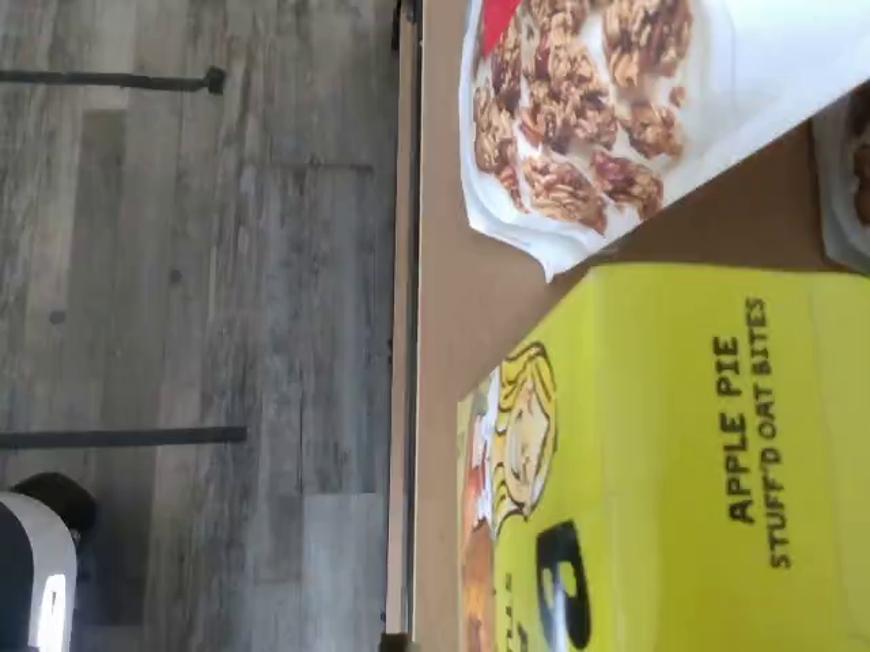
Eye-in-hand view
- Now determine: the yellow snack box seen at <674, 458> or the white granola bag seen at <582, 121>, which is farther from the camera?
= white granola bag
